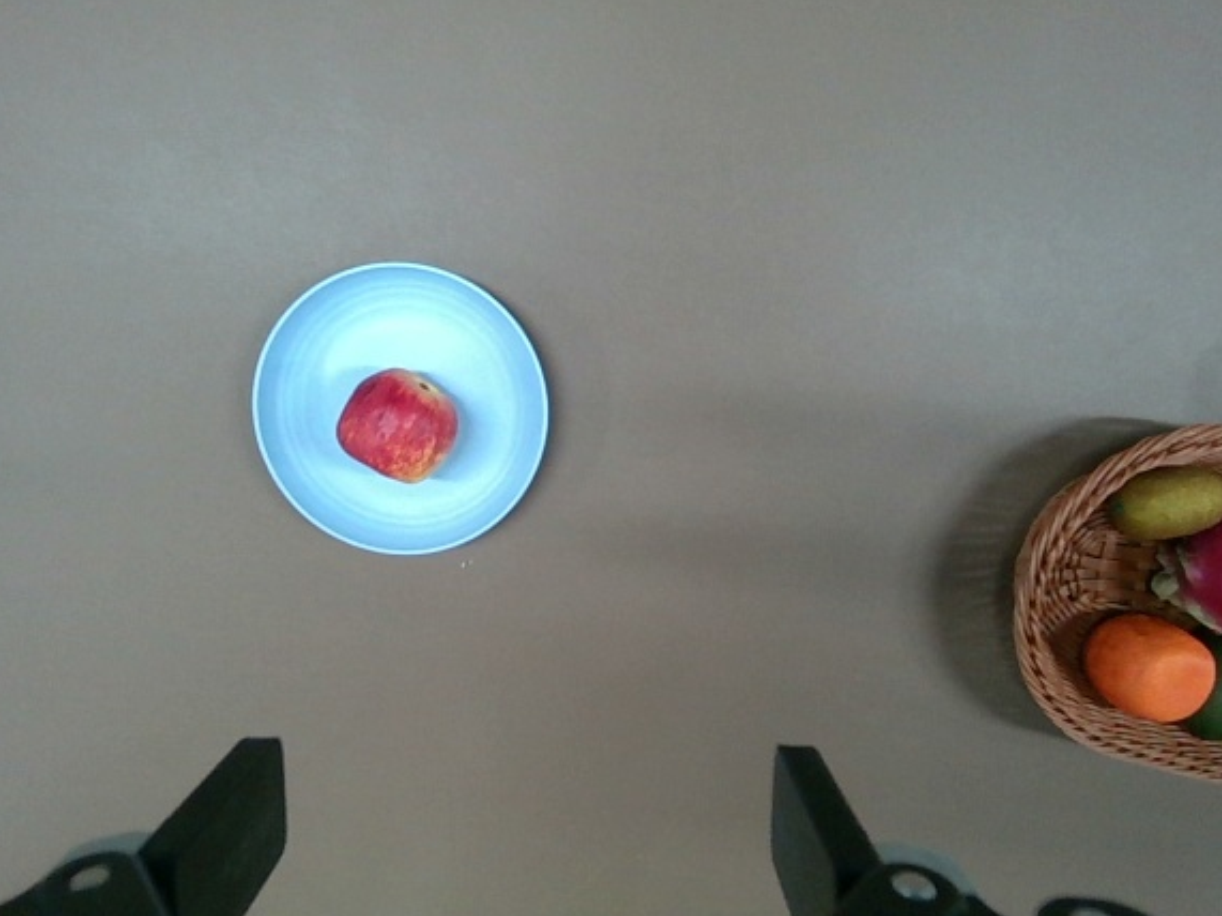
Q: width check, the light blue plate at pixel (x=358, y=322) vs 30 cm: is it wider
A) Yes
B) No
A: B) No
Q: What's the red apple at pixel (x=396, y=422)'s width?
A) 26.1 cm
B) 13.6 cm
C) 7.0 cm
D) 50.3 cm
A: C) 7.0 cm
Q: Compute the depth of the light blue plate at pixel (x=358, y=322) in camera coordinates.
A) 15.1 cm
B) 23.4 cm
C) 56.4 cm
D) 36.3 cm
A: C) 56.4 cm
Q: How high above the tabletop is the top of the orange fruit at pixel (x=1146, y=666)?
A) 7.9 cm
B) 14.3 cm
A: A) 7.9 cm
